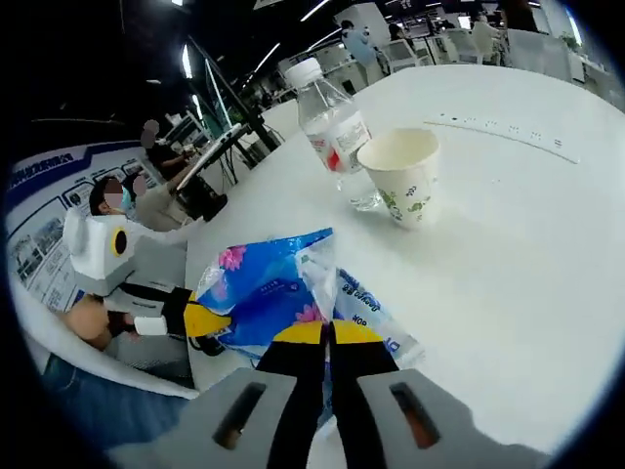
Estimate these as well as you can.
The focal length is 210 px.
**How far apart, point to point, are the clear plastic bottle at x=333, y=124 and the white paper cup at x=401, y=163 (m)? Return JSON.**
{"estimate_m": 0.071}

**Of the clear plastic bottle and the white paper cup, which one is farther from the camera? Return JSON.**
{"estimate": "clear plastic bottle"}

